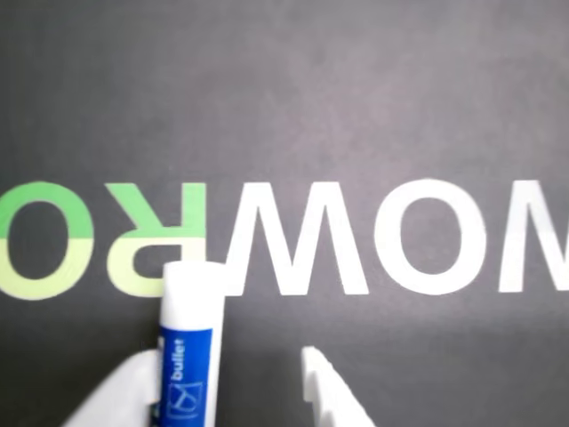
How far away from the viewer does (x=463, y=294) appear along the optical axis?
107mm

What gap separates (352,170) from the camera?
0.361 ft

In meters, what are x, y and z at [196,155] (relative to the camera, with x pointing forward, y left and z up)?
(0.109, 0.031, 0.022)

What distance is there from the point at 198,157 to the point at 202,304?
0.169 ft

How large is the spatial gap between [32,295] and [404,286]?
0.415 ft

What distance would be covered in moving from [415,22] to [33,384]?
0.608 feet

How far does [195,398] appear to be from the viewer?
8.5 cm

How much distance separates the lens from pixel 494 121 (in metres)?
0.113

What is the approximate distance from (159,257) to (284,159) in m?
0.055

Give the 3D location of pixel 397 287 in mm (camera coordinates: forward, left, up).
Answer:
(107, -39, -24)

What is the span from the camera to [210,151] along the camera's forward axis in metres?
0.110

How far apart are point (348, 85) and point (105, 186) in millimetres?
94

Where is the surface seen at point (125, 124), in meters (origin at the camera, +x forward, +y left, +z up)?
(0.110, 0.056, 0.033)

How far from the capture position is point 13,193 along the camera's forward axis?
4.21 inches

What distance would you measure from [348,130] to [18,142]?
118 mm

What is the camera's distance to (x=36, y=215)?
106 mm

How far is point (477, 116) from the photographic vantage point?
113 mm

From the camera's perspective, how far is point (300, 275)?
10.6cm
